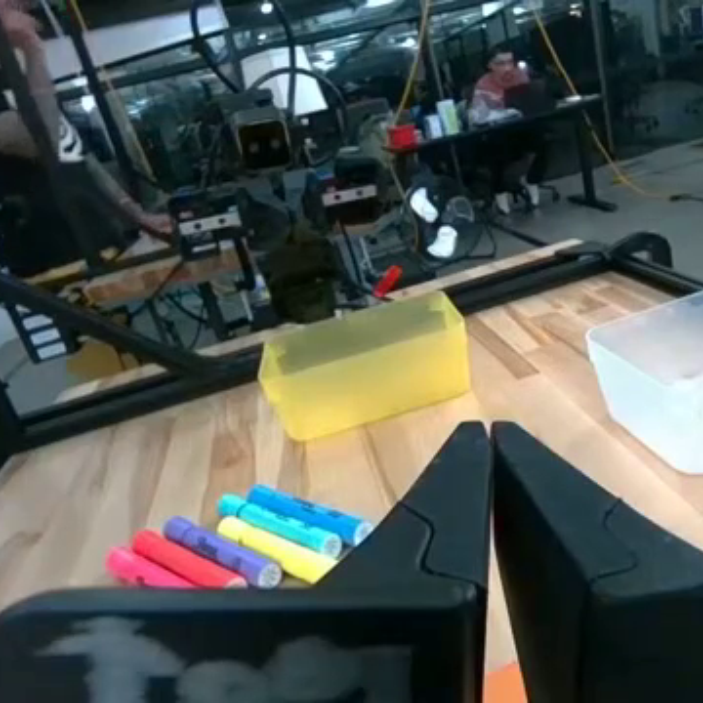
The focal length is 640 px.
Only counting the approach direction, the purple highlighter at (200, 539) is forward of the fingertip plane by 25.6 centimetres.
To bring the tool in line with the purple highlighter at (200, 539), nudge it left.
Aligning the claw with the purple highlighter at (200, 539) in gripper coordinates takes 17.1 centimetres to the left and 21.1 centimetres down.
